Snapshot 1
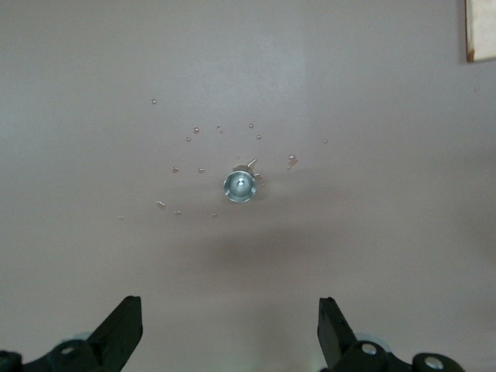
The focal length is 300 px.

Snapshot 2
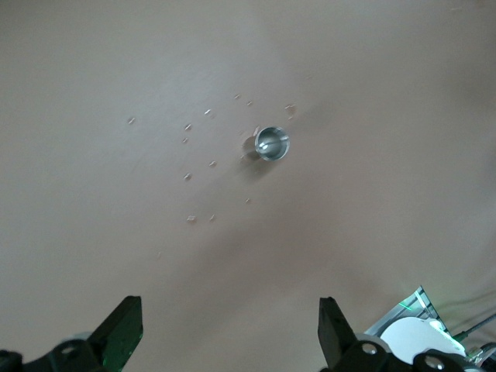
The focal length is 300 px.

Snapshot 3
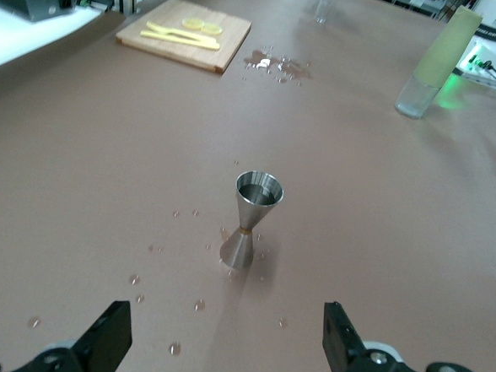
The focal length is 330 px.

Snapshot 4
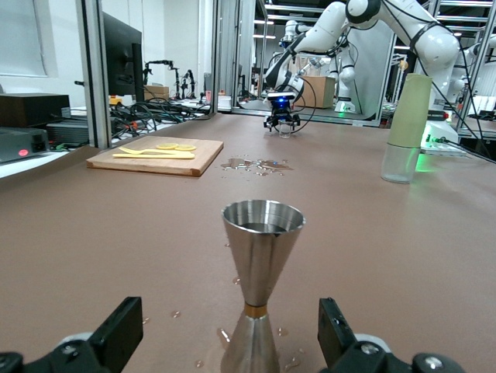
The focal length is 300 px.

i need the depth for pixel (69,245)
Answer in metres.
0.338 metres.
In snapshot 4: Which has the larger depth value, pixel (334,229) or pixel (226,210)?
Pixel (334,229).
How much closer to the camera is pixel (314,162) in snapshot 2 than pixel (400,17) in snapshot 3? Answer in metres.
0.951 metres.
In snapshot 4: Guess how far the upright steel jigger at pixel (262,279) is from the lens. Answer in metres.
0.169 metres.
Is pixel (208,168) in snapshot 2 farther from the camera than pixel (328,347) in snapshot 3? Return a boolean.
True
